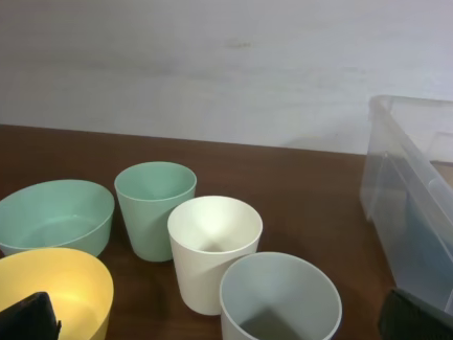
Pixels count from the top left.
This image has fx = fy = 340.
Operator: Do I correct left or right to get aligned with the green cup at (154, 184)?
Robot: Left
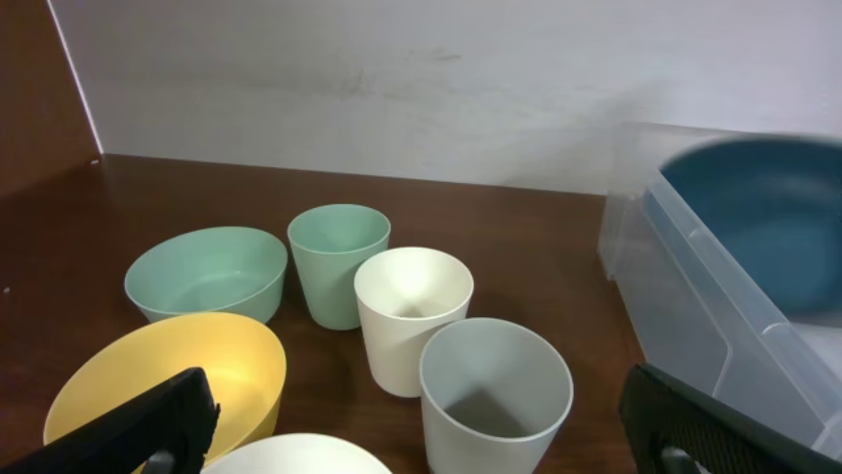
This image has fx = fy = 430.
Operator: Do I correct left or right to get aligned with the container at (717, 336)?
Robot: Right
